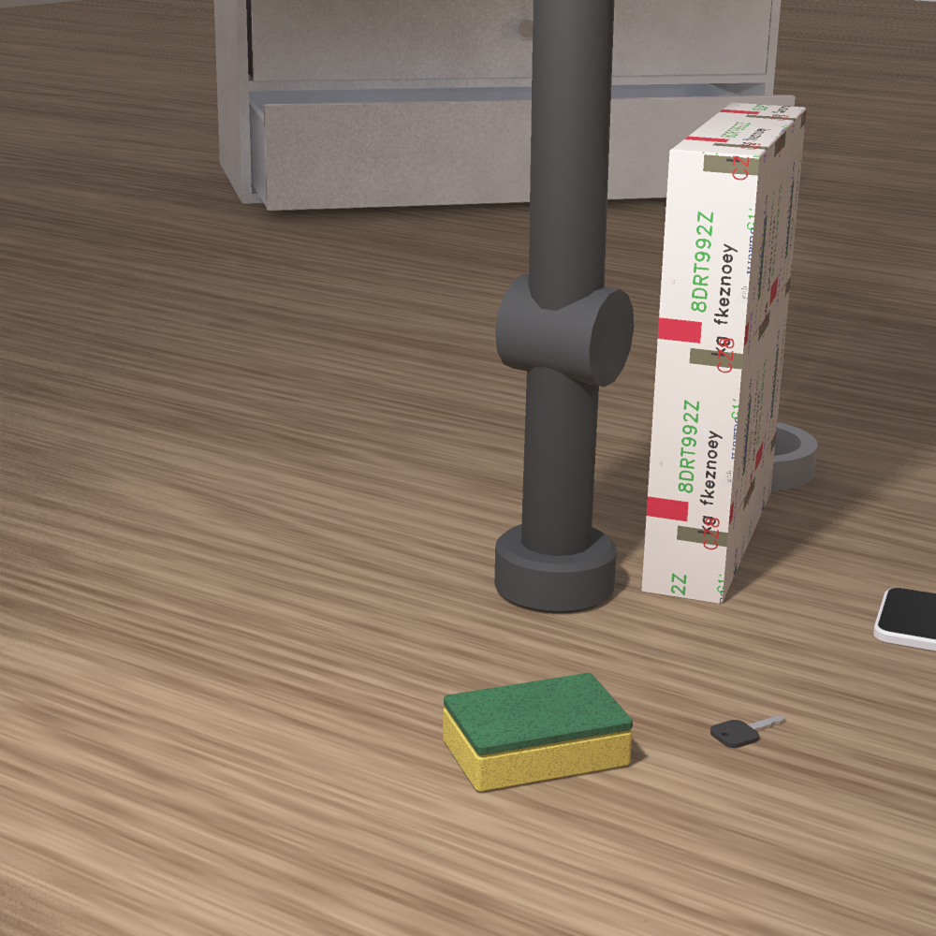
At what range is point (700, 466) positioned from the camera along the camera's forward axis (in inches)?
40.85

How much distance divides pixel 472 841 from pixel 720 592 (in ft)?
1.05

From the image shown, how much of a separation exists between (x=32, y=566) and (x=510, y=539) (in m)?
0.33

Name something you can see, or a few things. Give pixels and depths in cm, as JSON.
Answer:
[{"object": "box", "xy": [720, 344], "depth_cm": 100.6}, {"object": "key", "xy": [741, 731], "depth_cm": 90.8}]

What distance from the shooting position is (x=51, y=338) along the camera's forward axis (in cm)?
159.6

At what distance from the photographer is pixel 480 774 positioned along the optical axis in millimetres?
844

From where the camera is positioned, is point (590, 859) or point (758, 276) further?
point (758, 276)

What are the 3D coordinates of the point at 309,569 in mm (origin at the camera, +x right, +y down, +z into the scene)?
(-108, 69, 1104)

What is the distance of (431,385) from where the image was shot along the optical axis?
1.48 metres

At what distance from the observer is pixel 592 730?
858 mm

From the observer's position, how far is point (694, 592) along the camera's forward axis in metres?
1.07

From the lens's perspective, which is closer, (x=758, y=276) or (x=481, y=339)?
(x=758, y=276)

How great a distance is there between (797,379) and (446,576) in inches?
21.71

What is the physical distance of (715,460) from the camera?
40.66 inches

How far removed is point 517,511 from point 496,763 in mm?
382

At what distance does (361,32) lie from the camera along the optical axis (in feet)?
7.03

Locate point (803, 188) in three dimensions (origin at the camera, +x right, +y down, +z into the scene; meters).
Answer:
(0.489, -0.407, 2.367)

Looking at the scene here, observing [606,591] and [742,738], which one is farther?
[606,591]
